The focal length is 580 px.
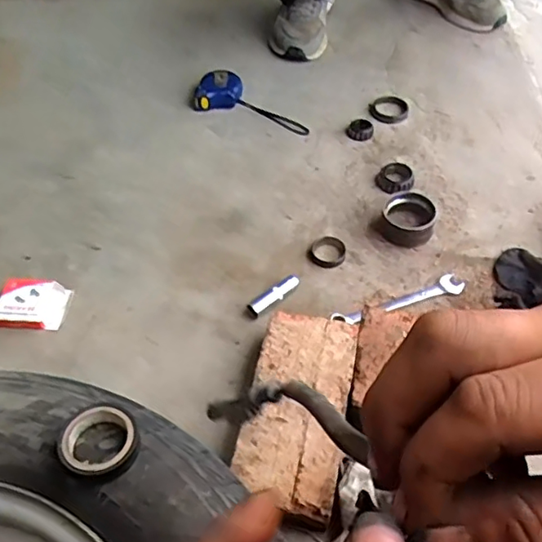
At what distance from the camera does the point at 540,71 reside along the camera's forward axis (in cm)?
110.9

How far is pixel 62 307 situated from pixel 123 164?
29.1cm

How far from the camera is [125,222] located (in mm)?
869

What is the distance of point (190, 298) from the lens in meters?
0.783

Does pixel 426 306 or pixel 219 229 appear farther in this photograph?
pixel 219 229

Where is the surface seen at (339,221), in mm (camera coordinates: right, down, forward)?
(103, -74, 871)

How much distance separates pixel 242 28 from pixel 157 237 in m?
0.538

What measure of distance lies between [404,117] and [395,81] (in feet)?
0.358

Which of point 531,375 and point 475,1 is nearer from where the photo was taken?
point 531,375

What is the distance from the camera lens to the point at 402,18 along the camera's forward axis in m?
1.194

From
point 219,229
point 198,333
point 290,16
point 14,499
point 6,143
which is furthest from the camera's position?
point 290,16

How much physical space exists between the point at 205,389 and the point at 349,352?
0.180 metres

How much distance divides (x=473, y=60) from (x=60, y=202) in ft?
2.646

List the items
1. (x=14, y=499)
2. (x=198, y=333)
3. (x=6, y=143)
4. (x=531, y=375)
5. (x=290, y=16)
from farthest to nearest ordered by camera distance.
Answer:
(x=290, y=16), (x=6, y=143), (x=198, y=333), (x=14, y=499), (x=531, y=375)

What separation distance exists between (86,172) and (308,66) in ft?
1.531

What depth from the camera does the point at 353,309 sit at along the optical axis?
76.4 centimetres

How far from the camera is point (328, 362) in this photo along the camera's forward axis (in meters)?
0.665

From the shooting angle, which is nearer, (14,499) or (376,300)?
(14,499)

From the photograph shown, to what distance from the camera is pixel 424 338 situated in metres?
0.173

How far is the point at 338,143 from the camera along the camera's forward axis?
98.0 centimetres

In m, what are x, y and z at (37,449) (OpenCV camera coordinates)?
(-0.182, 0.139, 0.451)

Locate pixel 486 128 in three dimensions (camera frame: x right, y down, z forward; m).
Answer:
(0.374, -0.247, 1.004)

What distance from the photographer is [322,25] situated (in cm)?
112.2
